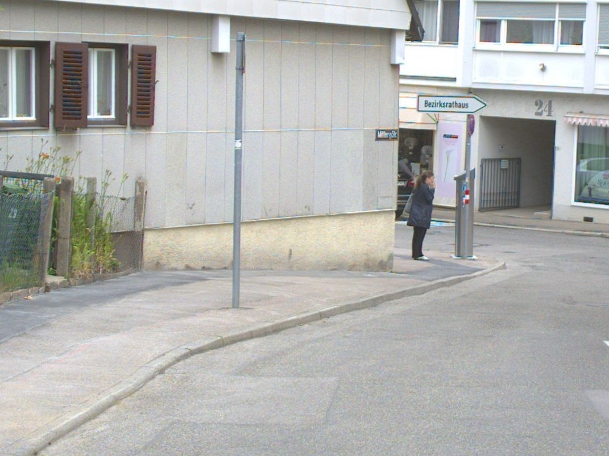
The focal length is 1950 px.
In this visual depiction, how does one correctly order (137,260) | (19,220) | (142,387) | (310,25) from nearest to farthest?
(142,387), (19,220), (137,260), (310,25)

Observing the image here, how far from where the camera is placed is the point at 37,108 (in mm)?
24151

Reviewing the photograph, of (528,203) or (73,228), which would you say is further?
(528,203)

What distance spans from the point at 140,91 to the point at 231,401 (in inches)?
457

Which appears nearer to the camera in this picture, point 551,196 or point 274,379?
point 274,379

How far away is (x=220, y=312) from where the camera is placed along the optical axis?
68.3 ft

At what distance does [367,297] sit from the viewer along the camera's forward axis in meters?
24.5

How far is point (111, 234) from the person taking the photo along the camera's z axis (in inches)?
917

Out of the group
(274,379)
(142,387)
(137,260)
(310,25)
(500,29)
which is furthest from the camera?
(500,29)

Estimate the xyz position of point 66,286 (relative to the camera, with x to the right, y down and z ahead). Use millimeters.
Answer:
(-2592, 635, 21333)

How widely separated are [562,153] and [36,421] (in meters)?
44.0

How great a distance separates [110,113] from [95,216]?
2.64 meters

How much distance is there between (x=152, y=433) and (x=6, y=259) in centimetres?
699

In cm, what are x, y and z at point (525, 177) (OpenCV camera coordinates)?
(609, -138, 5374)

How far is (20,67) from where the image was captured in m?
23.9

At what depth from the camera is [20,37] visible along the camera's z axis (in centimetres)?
2327

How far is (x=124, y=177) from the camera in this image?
2485 cm

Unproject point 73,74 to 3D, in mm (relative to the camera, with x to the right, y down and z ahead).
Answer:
(-2843, -1871, 23997)

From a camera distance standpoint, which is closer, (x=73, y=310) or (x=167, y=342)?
(x=167, y=342)

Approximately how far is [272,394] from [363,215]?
48.4 ft

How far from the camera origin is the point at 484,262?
3661 cm

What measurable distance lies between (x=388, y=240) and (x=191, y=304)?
8.83 m

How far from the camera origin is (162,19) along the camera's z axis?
25.3 metres
